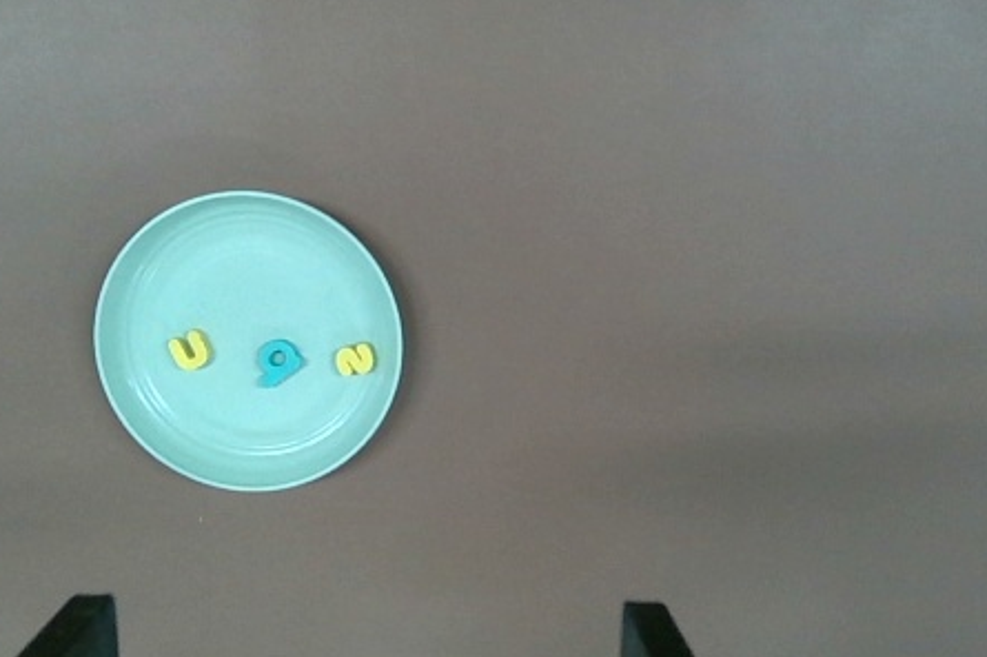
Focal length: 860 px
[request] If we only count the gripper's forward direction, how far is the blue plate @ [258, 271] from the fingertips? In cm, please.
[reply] The forward offset of the blue plate @ [258, 271] from the gripper's fingertips along the gripper's pointing direction is 40.7 cm.
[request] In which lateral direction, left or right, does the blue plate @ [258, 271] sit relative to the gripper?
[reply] In this image, the blue plate @ [258, 271] sits on the gripper's left.
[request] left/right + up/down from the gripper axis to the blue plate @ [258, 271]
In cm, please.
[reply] Aligning the claw with the blue plate @ [258, 271] in gripper coordinates takes 10.0 cm to the left and 3.6 cm up.
